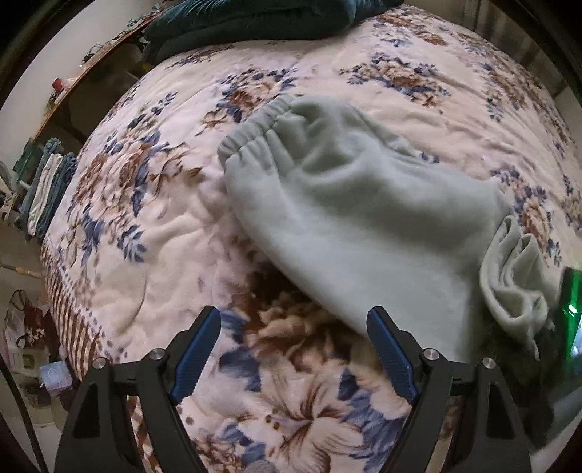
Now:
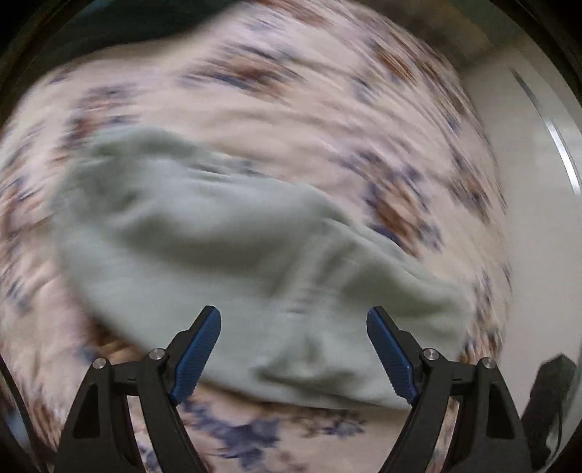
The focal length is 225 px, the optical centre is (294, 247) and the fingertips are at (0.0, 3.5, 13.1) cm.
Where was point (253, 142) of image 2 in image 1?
[426, 140]
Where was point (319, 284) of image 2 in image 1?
[502, 269]
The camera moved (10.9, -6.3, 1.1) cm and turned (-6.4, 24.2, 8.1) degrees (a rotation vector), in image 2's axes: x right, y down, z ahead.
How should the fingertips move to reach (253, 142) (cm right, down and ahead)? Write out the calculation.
Match in image 1: (426, 140)
Lens distortion: too large to triangulate
Estimated depth ≈ 28.6 cm
Right of the camera ≈ -5.7 cm
Down from the camera ≈ -14.8 cm
From the fingertips = (right, down, depth) - fingertips = (-5.7, -14.8, 28.6) - (0.0, 3.5, 13.1) = (-5.7, -18.3, 15.5) cm
Between the fingers? no
